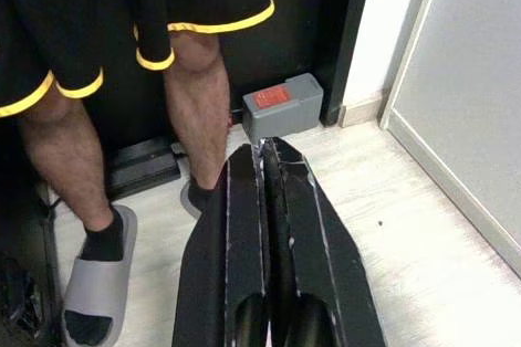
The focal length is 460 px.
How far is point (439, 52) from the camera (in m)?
0.850
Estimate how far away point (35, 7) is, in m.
0.383
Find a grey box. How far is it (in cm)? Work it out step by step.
Location: (280, 109)
Endpoints: (242, 122), (322, 96)
Size in the image = √((322 - 242)² + (122 - 96)²) = 84 px
True size ≈ 18.9 cm
Depth = focal length × true size / size in the image = 460 × 18.9 / 84 = 103.5 cm
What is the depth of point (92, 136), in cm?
67.6
